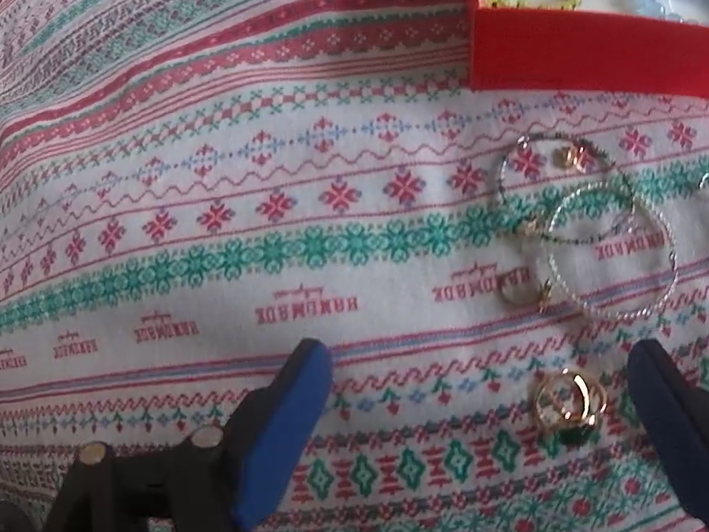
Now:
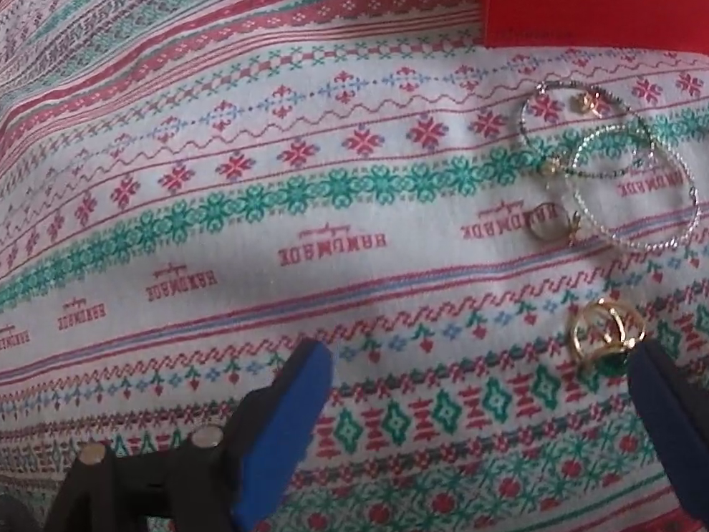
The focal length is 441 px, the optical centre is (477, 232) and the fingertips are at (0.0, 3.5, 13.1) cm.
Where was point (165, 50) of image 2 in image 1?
[152, 80]
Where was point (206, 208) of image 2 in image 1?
[187, 261]
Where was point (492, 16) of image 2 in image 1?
[477, 60]
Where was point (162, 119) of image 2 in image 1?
[147, 159]
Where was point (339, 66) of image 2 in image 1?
[319, 112]
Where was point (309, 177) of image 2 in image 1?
[285, 234]
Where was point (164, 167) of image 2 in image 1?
[148, 212]
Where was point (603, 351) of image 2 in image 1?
[562, 425]
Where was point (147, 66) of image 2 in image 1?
[134, 95]
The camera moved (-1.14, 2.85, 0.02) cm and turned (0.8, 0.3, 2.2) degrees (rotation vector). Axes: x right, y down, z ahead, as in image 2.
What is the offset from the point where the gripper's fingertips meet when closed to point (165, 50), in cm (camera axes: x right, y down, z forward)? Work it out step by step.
Same point in image 1: (152, 80)
Lens distortion: too large to triangulate
Depth: about 19.8 cm
Right of the camera: about -18.6 cm
Down from the camera: about -10.9 cm
Offset = (right, down, depth) - fingertips = (-18.6, -10.9, 19.8) - (0.0, 3.5, 13.1) = (-18.6, -14.4, 6.7) cm
Between the fingers? no
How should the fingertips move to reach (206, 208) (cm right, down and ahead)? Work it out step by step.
Same point in image 1: (187, 261)
Lens distortion: too large to triangulate
Depth: about 15.5 cm
Right of the camera: about -11.0 cm
Down from the camera: about -1.0 cm
Offset = (right, down, depth) - fingertips = (-11.0, -1.0, 15.5) - (0.0, 3.5, 13.1) = (-11.0, -4.5, 2.4) cm
Between the fingers? no
